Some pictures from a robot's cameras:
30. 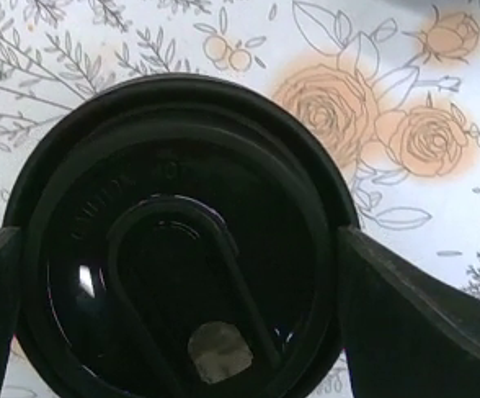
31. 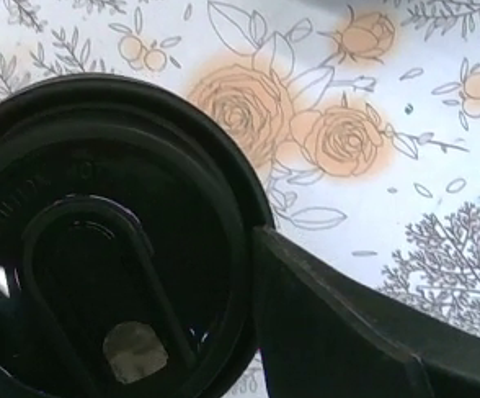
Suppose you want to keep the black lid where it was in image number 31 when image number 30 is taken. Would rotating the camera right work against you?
no
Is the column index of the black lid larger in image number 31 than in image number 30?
no
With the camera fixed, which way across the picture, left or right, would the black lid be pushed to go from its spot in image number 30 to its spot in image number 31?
left
